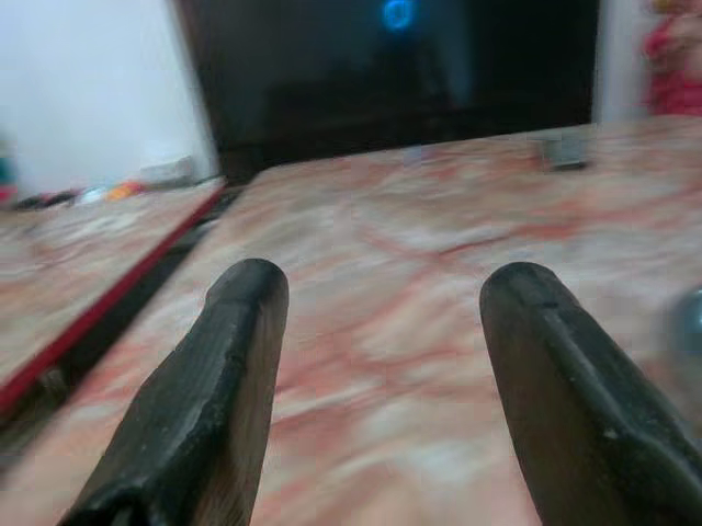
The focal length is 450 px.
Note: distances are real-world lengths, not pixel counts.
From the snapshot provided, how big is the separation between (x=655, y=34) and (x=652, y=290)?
3.119ft

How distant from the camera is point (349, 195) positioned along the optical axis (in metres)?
0.75

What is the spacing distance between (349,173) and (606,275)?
0.56m

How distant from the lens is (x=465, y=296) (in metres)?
0.40

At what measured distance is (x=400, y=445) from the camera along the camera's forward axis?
26.1 centimetres

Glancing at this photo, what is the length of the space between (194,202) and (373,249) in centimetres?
54.4

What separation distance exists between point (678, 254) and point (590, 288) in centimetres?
10.6

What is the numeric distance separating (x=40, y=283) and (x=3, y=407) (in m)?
0.28

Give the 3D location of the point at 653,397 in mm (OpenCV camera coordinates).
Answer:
(42, 19, 63)

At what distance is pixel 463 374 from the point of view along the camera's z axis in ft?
1.00

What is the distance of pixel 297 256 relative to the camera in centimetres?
53.4

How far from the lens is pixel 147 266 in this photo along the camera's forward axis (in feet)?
2.22

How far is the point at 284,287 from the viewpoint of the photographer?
106 mm

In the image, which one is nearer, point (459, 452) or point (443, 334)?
point (459, 452)

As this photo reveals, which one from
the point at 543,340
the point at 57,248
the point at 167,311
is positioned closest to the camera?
the point at 543,340

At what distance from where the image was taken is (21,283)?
0.65 m

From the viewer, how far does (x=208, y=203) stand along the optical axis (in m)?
0.94

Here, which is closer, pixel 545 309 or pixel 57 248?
pixel 545 309

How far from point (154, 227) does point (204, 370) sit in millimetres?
820

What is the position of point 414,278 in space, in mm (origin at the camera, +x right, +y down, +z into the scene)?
(58, 16, 441)

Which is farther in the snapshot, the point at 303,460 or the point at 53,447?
the point at 53,447

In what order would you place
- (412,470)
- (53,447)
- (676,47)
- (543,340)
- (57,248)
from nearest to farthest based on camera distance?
(543,340) → (412,470) → (53,447) → (57,248) → (676,47)

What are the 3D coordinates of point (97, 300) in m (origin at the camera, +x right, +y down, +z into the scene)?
(-0.316, 0.047, 0.544)
